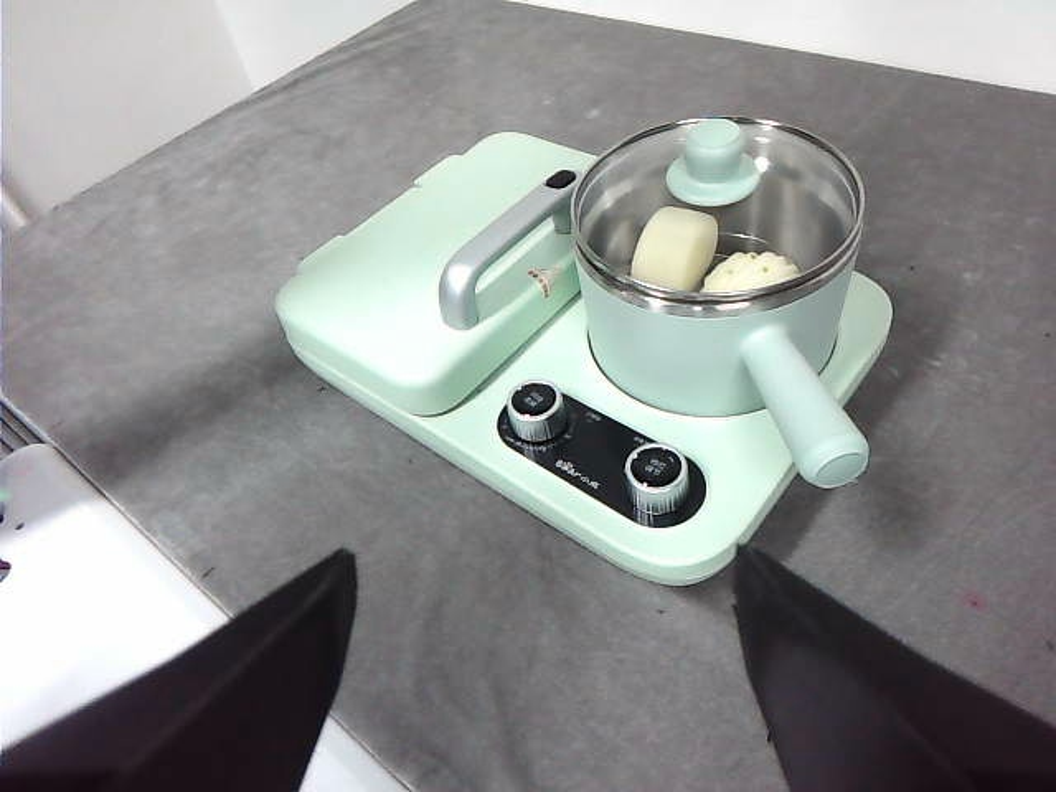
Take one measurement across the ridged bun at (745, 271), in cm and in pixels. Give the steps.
Actual span ≈ 4.7 cm
Edges: (709, 274), (798, 269)
Apparent span = sqrt((798 - 709)^2 + (274 - 269)^2) = 89 px
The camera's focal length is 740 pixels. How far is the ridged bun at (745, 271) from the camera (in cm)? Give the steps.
Distance from the camera = focal length * actual span / apparent span = 740 * 4.7 / 89 = 39.1 cm
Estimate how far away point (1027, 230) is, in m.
0.572
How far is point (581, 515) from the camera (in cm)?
39.6
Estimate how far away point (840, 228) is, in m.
0.401
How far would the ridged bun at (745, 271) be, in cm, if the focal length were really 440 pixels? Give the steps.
Distance from the camera = focal length * actual span / apparent span = 440 * 4.7 / 89 = 23.2 cm
